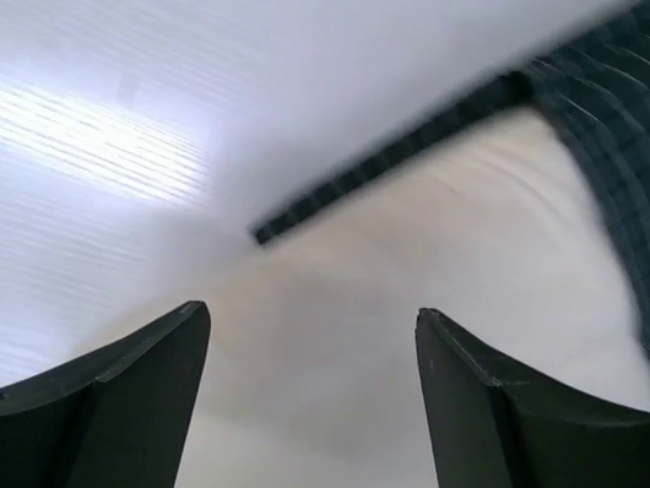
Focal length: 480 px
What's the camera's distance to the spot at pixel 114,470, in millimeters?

Approx. 85 mm.

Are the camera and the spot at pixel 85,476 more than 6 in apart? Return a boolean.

False

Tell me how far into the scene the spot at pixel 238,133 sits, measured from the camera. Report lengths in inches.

Approx. 11.7 in.

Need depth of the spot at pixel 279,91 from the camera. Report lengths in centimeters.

Approx. 29.9 cm.

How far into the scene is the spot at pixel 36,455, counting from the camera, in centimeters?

Approx. 6.3 cm.

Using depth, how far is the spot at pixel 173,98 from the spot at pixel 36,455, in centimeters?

Approx. 25.6 cm.

